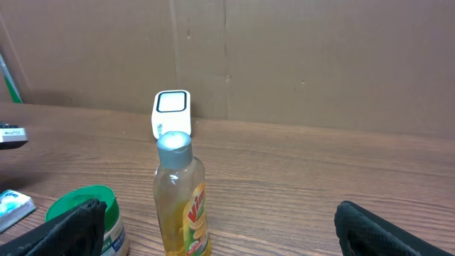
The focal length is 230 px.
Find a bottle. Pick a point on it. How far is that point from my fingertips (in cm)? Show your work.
Where the fingertips would meet: pixel (225, 211), depth ≈ 9.5 cm
Bottle: pixel (179, 183), depth ≈ 21.1 cm
Forward = object depth − fingertip depth = 21.1 − 9.5 = 11.6 cm
Right of the fingertips ≈ -4.2 cm
Down from the fingertips ≈ 1.7 cm
Distance = √(forward² + right² + down²) = √(11.6² + (-4.2)² + 1.7²) = 12.5 cm
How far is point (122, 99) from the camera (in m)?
0.742
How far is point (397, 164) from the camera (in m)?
0.442
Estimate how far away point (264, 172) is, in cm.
42.9
